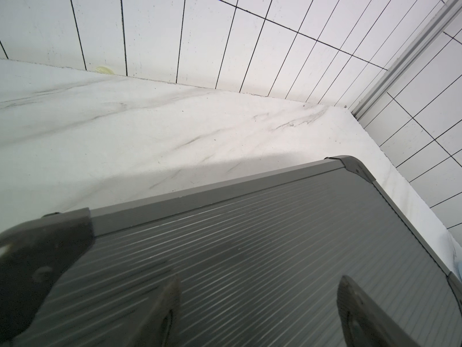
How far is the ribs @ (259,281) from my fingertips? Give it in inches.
~0.6 in

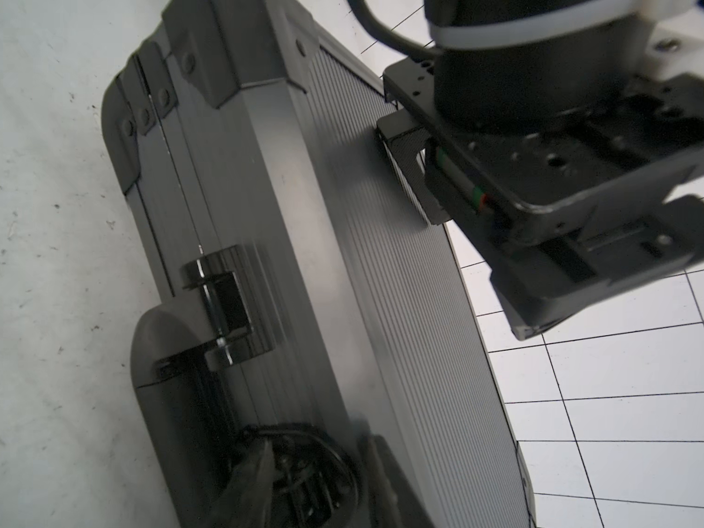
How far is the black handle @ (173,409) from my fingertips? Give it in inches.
~2.4 in

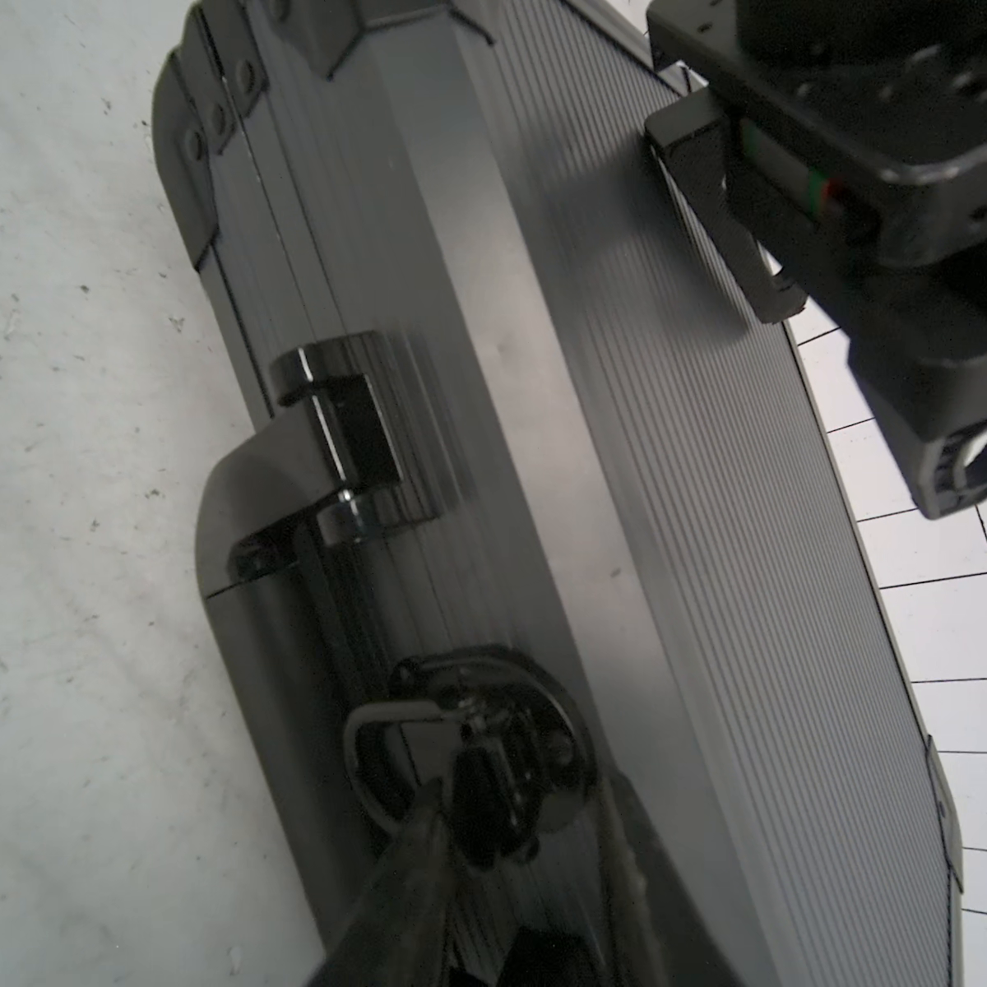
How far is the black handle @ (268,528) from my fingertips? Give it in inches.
~2.8 in

